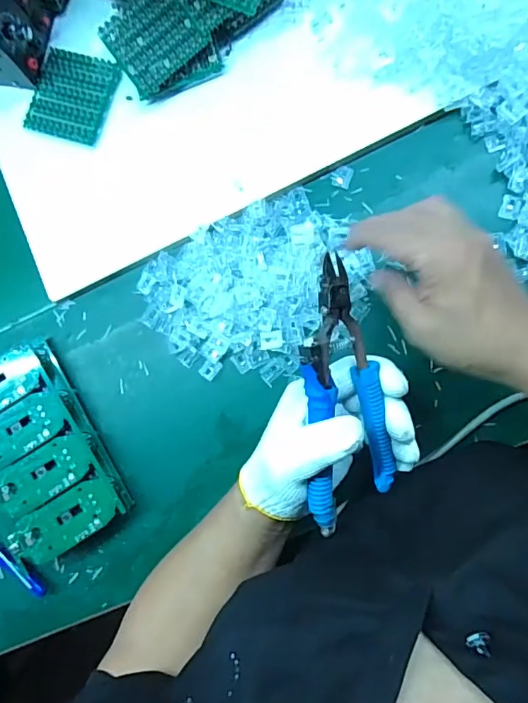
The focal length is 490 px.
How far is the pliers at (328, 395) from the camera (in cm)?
35.0
